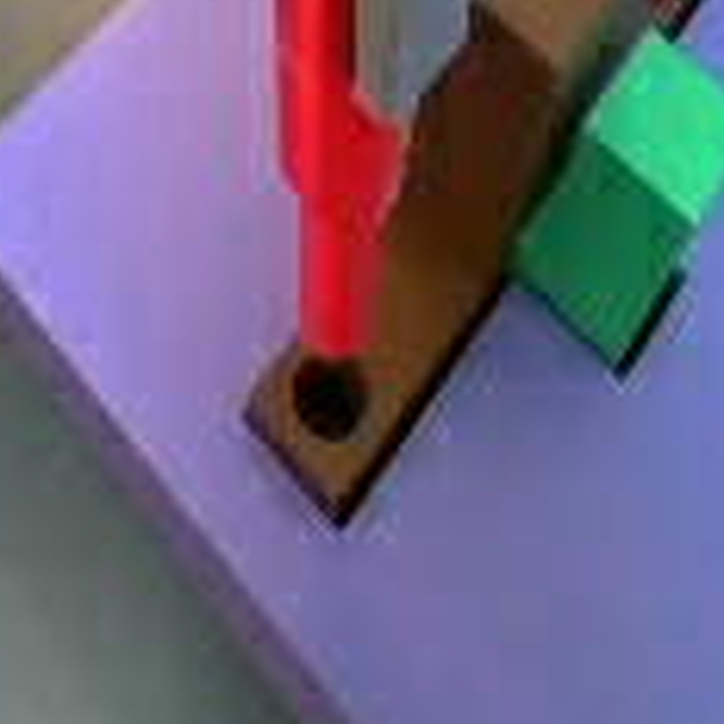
The distance between the lens and point (190, 134) is 276 mm.
The estimated depth of point (53, 358) from the camera is 264 mm.
Of the pair point (34, 190) and point (683, 15), the one farther out is point (683, 15).
Looking through the camera, point (458, 702) is about 236 mm away.
The estimated depth of point (471, 383) from the camera is 262 mm.
Judging by eye, point (483, 196) is 240 mm from the camera.
